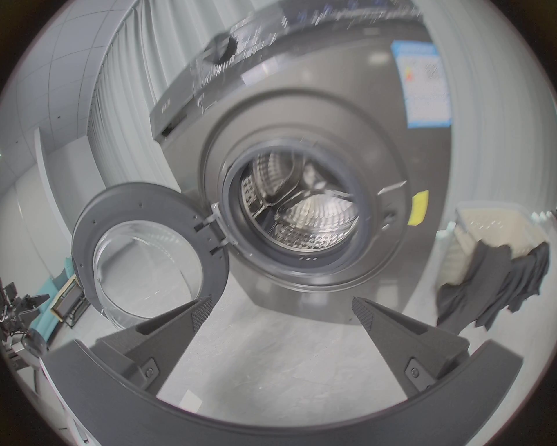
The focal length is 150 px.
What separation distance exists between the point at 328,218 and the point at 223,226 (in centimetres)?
35.7

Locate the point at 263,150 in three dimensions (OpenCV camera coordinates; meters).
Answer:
(-0.026, -0.120, 0.236)

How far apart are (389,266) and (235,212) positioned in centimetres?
37.6

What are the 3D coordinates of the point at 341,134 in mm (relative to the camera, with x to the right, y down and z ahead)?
(87, -124, 183)

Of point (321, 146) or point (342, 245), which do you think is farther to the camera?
point (342, 245)

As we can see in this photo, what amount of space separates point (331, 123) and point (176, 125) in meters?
0.324

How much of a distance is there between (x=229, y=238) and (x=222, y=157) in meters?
0.221

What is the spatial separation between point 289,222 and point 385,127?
490 millimetres

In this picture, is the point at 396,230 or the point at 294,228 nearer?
the point at 396,230

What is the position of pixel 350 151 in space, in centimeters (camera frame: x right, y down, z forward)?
(10.2, -10.3, 19.3)

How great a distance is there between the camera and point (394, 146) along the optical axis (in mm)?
158

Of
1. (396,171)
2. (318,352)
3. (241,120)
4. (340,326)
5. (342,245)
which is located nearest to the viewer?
(396,171)

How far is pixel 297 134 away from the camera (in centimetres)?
20.6

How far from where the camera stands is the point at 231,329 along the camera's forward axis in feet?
1.933

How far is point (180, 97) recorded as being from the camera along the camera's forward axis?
21.4 cm

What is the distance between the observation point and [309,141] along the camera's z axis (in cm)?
20.6

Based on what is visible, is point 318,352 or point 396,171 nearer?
point 396,171

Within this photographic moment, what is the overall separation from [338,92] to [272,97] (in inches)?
3.67

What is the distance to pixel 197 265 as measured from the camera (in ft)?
1.195

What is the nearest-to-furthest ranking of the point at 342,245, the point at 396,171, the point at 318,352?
the point at 396,171
the point at 342,245
the point at 318,352

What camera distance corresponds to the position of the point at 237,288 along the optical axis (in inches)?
32.11

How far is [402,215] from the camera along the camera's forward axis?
0.671ft

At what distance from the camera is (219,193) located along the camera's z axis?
339 millimetres
